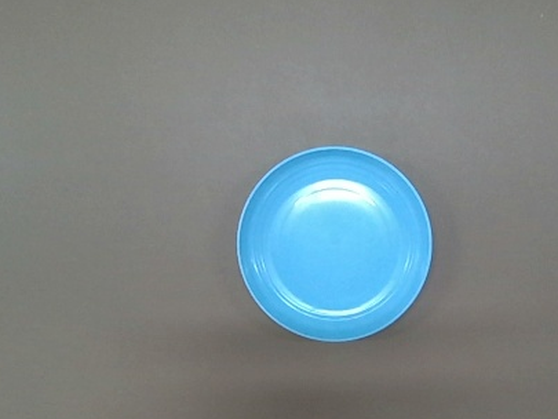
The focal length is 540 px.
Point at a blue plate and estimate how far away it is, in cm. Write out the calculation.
Position in the image: (335, 244)
Edges: (236, 244), (433, 244)
Span in the image = 433 - 236 = 197 px
True span ~ 19.9 cm
Distance = focal length * true span / span in the image = 540 * 19.9 / 197 = 54.5 cm
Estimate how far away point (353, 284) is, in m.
0.563
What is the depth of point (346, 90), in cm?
54.0
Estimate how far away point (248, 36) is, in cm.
53.4
